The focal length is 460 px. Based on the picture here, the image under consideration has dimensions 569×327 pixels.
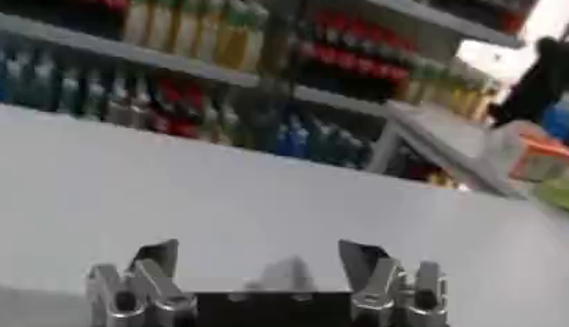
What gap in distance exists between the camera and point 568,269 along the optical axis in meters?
0.71

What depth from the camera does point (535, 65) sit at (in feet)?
5.06

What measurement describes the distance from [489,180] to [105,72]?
3.774 ft

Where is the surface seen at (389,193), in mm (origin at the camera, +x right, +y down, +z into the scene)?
(159, 46, 730)

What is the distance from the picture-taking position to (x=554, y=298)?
609mm

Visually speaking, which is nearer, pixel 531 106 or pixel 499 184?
pixel 499 184

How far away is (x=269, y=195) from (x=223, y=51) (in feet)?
2.93

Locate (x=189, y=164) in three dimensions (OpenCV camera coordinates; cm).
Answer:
(-12.4, 0.2, 57.8)

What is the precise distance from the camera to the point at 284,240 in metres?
0.50

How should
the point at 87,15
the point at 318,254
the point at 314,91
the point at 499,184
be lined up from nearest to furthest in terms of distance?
the point at 318,254, the point at 499,184, the point at 87,15, the point at 314,91

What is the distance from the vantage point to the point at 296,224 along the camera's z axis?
0.54 meters

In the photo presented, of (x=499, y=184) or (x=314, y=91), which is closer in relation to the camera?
(x=499, y=184)

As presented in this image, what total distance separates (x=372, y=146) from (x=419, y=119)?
368 mm

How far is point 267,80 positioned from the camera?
1.40 m

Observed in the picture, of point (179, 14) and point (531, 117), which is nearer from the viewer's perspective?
point (179, 14)

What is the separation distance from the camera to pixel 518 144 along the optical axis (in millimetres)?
1111

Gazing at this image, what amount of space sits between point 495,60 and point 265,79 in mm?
1033

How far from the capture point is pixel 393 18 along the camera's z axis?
1.86 meters

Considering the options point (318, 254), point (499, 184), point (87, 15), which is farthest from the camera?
point (87, 15)

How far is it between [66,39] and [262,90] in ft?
1.95

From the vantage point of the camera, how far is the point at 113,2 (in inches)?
47.05

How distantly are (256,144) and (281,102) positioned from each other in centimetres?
15.6

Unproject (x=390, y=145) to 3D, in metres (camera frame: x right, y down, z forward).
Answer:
(0.330, -0.059, 1.486)
